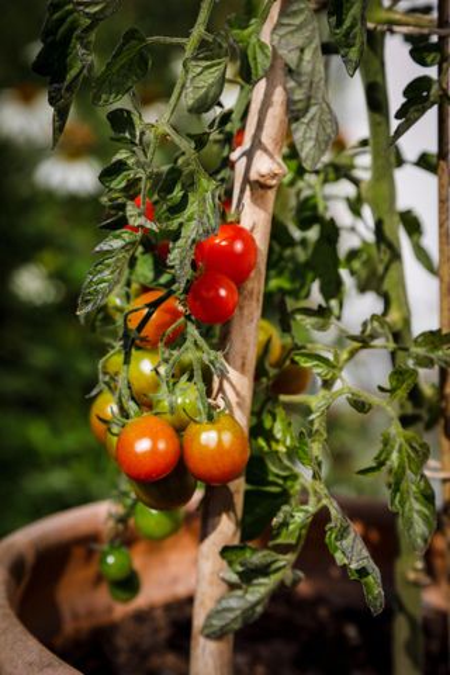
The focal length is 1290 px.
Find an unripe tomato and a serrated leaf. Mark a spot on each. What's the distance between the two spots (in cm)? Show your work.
Unripe tomato: pixel (215, 450), depth: about 53.6 cm
Serrated leaf: pixel (355, 557), depth: about 53.4 cm
Difference in the image plane: about 7.3 cm
Depth difference = 53.6 - 53.4 = 0.2 cm
Straight-line distance = sqrt(difference in the image plane^2 + depth difference^2) = sqrt(7.3^2 + 0.2^2) = 7.3 cm
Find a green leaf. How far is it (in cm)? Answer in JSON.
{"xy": [412, 490], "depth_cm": 56.9}
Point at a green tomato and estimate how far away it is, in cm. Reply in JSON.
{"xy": [144, 374], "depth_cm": 58.4}
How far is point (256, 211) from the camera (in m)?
0.577
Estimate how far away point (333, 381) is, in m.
0.601
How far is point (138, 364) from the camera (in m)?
0.585
